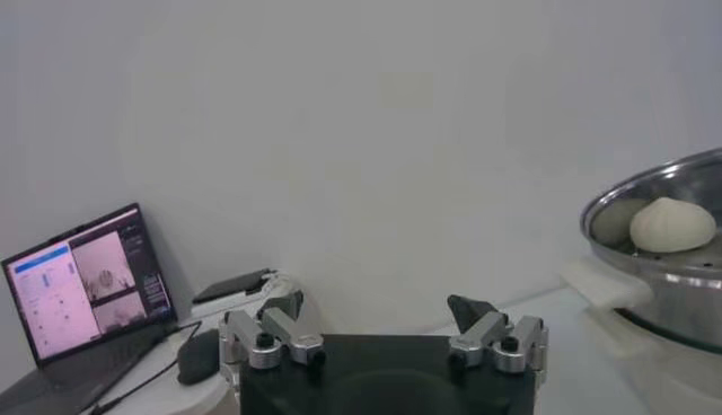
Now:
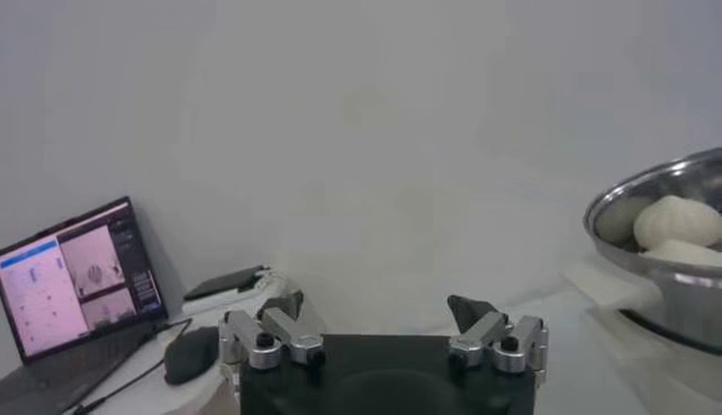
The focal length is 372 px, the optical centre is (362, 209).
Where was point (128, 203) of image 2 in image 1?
[137, 209]
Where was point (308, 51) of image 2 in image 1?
[312, 59]
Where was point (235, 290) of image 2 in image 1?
[242, 293]
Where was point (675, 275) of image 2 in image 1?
[666, 275]
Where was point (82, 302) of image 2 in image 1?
[94, 306]
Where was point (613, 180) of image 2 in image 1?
[607, 184]
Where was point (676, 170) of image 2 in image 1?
[668, 173]
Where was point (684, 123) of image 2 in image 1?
[679, 125]
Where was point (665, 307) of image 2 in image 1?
[656, 306]
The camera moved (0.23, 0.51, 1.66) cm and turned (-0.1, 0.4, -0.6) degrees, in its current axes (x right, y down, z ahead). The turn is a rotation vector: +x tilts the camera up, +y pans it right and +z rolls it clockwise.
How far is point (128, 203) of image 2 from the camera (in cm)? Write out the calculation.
Same point in image 1: (137, 209)
Lens distortion: small
Without the rotation = (137, 209) rotated by (0.1, -0.4, 0.6) degrees = (133, 206)
Shift in x = 133 - 128 = 5 px, too small to triangulate
Depth ≈ 72.9 cm
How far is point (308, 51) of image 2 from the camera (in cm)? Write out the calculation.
Same point in image 1: (312, 59)
Lens distortion: small
Without the rotation = (312, 59) rotated by (0.1, -0.4, 0.6) degrees = (311, 58)
Shift in y = 58 - 51 = 7 px, too small to triangulate
Depth ≈ 63.6 cm
